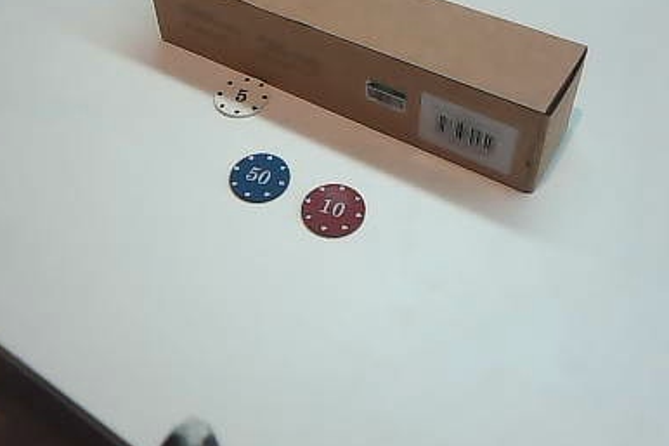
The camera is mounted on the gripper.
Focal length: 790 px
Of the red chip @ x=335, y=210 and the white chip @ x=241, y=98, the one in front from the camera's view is the red chip.
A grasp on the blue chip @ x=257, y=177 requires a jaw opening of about 0.04 m.
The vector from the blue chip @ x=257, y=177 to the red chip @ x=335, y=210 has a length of 0.06 m.
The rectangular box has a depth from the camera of 0.47 m.
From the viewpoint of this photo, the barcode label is 0.47 m away.
